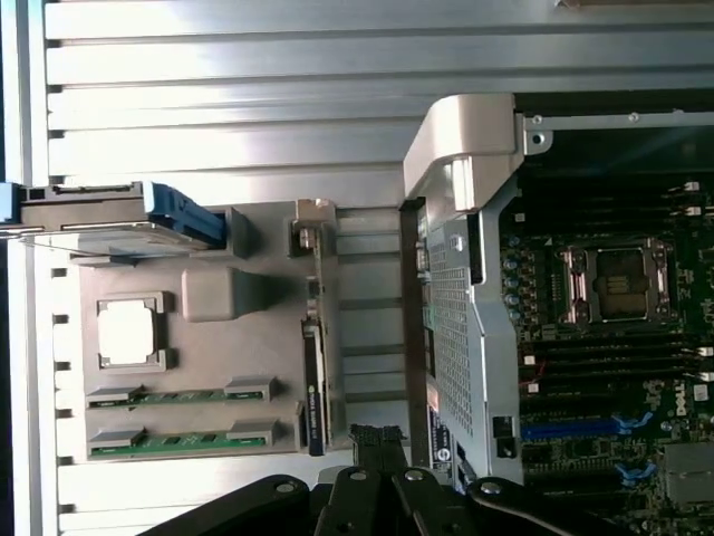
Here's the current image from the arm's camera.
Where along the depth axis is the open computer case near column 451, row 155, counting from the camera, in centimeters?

The depth is 22.0 cm.

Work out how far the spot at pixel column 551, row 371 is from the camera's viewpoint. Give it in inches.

The camera is 14.3 in from the spot at pixel column 551, row 371.

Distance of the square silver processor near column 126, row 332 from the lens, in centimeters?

Estimated at 35.2 cm.

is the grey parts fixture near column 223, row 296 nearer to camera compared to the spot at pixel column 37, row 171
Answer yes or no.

Yes

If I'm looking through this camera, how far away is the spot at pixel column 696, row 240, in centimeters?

Estimated at 37.1 cm.

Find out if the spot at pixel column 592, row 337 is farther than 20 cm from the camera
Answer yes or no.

Yes

